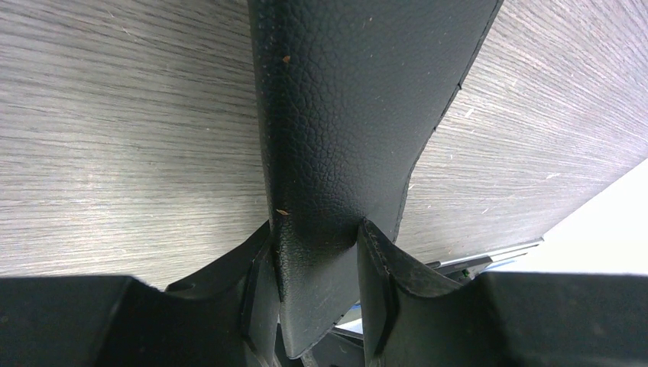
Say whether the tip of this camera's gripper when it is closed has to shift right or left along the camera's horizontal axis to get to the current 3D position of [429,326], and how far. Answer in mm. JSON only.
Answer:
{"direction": "right", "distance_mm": 19}

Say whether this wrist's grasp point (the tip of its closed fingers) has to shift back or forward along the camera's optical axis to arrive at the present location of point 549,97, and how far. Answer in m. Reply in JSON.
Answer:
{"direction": "forward", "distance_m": 0.069}

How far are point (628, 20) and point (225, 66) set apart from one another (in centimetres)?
23.2

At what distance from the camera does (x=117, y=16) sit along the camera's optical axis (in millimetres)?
84

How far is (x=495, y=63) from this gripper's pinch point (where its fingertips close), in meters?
0.121

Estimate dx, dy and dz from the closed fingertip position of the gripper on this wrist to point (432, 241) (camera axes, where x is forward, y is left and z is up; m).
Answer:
(0.190, -0.115, -0.040)

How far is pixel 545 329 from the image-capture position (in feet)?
0.101

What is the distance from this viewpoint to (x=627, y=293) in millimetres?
33

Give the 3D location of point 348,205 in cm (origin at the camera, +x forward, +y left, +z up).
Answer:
(12.6, -0.9, -0.8)

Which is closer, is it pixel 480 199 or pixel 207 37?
pixel 207 37

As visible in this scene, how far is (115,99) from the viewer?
0.099 meters

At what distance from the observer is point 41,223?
0.393ft

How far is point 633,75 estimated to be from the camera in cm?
25.0

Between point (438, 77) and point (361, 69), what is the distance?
0.047 meters

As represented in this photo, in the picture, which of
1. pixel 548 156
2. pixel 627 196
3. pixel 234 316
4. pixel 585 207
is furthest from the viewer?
pixel 585 207

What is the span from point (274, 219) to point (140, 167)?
0.184ft

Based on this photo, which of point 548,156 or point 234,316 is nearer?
point 234,316

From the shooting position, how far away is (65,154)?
105 millimetres

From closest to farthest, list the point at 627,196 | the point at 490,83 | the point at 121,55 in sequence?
the point at 121,55
the point at 490,83
the point at 627,196

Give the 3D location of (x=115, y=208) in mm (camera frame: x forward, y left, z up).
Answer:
(129, 82, -10)

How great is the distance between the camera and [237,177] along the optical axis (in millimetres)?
146

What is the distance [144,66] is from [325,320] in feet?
0.493

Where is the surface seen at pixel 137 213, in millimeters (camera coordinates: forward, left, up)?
(137, 77, -12)

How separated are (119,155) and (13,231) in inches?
1.91

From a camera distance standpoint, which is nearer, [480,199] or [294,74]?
[294,74]

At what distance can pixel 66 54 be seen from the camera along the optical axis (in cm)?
8.5

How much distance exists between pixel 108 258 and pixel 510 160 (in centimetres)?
28.4
